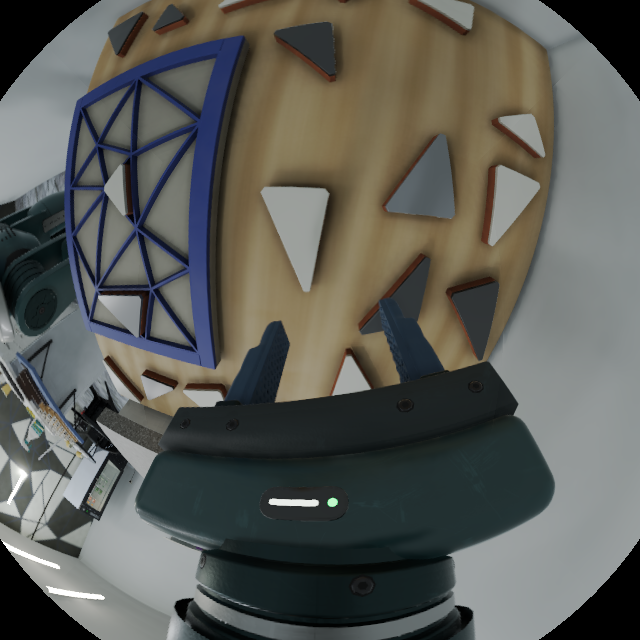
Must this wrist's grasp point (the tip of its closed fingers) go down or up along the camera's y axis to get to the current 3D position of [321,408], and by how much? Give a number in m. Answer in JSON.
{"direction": "down", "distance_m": 0.023}

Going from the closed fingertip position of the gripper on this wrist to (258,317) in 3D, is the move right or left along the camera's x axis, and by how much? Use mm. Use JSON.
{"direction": "left", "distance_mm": 69}

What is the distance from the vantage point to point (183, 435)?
0.06m

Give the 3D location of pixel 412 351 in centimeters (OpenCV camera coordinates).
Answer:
(3.8, 1.3, 9.1)

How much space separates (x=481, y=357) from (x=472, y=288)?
90 millimetres

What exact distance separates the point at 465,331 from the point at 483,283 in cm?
5.5

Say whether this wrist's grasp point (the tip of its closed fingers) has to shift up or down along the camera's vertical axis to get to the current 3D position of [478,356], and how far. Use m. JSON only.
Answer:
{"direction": "down", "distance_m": 0.039}

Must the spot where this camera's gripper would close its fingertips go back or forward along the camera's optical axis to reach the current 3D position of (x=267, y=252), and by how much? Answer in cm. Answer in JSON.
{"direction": "forward", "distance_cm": 4.2}

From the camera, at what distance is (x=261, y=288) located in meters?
0.21

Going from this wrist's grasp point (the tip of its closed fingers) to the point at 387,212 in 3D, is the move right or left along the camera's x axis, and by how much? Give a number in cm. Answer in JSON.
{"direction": "right", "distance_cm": 4.7}

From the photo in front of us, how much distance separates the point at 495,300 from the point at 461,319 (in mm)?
43

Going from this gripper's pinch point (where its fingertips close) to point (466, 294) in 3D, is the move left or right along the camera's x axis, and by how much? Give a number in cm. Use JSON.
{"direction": "right", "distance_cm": 12.7}

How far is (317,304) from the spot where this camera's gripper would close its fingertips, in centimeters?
6.6

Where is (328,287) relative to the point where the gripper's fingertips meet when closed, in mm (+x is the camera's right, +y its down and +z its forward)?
(0, -31, 55)

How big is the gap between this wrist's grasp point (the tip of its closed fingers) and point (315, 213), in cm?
8.3

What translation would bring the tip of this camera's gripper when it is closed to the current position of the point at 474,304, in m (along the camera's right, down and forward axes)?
(0.140, -0.017, 0.037)

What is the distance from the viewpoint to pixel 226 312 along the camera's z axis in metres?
0.23

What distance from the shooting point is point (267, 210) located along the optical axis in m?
0.18

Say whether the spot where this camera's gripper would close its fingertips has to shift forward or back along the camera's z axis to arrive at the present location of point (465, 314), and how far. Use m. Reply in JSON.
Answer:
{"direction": "forward", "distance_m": 0.043}

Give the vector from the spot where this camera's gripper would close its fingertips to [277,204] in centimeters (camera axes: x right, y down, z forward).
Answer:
(-4.0, -9.0, 0.8)
